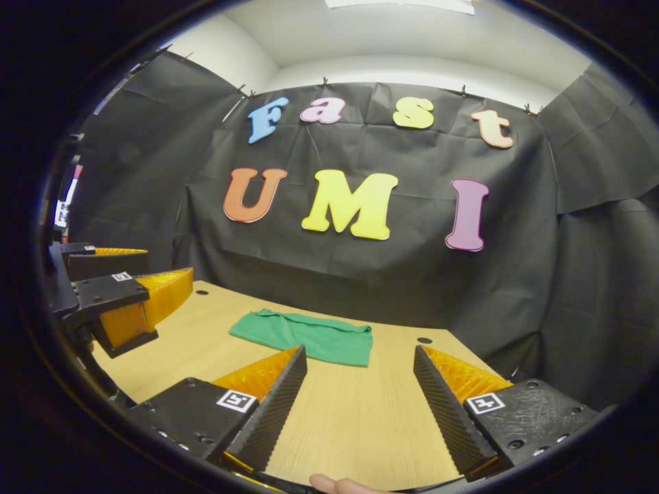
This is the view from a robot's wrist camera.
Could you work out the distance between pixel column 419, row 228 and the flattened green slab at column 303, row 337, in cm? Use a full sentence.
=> The flattened green slab at column 303, row 337 lies at a distance from pixel column 419, row 228 of about 58 centimeters.
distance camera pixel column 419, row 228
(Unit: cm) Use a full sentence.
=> From the viewpoint of this photo, pixel column 419, row 228 is 76 centimeters away.
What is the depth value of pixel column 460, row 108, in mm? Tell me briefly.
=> Pixel column 460, row 108 is at a depth of 747 millimeters.
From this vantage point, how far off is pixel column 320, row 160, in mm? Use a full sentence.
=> From the viewpoint of this photo, pixel column 320, row 160 is 926 millimeters away.
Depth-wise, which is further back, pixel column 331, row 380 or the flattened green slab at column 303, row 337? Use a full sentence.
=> In terms of distance to the camera, between pixel column 331, row 380 and the flattened green slab at column 303, row 337 the larger belongs to the flattened green slab at column 303, row 337.
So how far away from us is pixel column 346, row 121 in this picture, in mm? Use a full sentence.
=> In camera coordinates, pixel column 346, row 121 has a depth of 911 millimeters.
